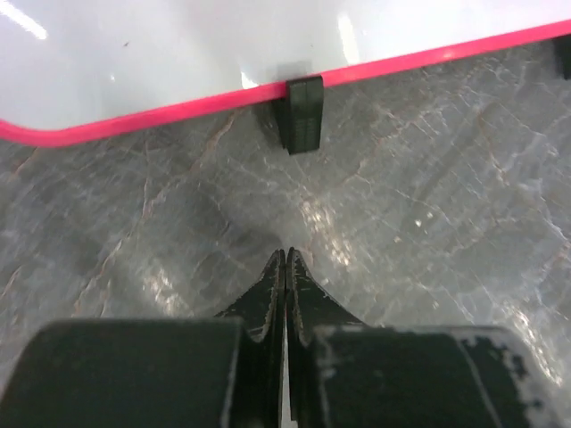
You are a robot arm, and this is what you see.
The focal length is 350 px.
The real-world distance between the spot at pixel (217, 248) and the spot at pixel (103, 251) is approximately 4.7 cm.
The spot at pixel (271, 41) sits 11.7 cm from the camera.
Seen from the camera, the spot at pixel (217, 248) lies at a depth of 15.6 cm.
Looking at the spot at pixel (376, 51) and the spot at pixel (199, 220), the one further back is the spot at pixel (199, 220).
